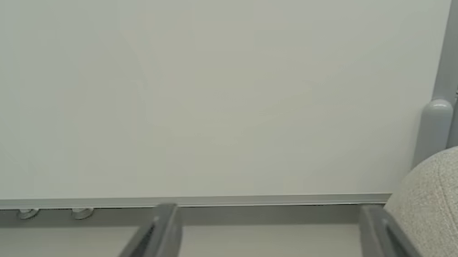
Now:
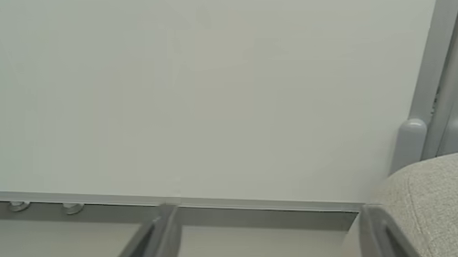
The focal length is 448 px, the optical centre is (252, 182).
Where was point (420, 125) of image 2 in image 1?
[445, 106]
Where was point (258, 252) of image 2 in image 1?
[276, 251]
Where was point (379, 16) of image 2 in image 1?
out of view
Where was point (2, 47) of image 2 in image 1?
out of view
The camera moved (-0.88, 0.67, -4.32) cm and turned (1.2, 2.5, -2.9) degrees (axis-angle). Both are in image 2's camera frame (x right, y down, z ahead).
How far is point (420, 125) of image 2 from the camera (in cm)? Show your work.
Match in image 1: (445, 106)
Lens distortion: small
Without the rotation = (445, 106) rotated by (-1.2, -2.5, 2.9) degrees = (425, 126)
Parallax in x = 425 - 420 = 5 px, too small to triangulate
Estimated depth ≈ 63.7 cm
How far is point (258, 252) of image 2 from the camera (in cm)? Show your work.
Match in image 1: (276, 251)
Lens distortion: small
Without the rotation = (276, 251) rotated by (-1.2, -2.5, 2.9) degrees = (253, 261)
Parallax in y = 261 - 252 = 9 px, too small to triangulate
Estimated depth ≈ 75.0 cm
